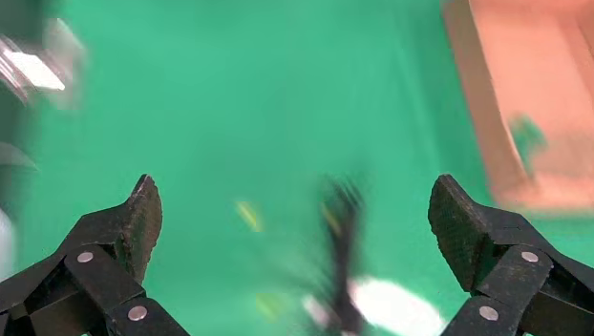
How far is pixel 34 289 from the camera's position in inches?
3.39

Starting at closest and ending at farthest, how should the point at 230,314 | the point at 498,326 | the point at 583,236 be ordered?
the point at 498,326, the point at 230,314, the point at 583,236

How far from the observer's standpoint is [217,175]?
12.76 inches

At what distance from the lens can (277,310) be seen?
29.0 cm

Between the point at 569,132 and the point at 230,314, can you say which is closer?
the point at 230,314

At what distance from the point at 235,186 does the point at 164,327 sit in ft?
0.816

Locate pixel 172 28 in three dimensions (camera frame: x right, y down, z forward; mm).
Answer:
(-115, -129, 374)

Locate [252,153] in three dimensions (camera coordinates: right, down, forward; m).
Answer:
(-0.037, -0.012, 0.338)

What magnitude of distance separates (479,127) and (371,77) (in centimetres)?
10.8

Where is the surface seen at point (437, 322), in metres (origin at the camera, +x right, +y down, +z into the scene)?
(0.102, 0.112, 0.312)

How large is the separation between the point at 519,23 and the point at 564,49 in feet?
0.178

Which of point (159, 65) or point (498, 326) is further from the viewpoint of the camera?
point (159, 65)

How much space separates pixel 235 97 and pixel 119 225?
10.23 inches

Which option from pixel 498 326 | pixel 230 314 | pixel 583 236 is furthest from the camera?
pixel 583 236

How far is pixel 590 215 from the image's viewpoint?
37.9 centimetres

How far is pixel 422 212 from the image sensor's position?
34.7 cm

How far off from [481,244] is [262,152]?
240mm

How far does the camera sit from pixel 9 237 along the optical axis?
10.94 inches

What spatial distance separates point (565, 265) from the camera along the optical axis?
3.99 inches

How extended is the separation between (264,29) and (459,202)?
1.025 ft

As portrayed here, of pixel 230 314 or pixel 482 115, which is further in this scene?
pixel 482 115

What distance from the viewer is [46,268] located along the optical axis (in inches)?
3.64

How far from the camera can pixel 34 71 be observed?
0.331 m
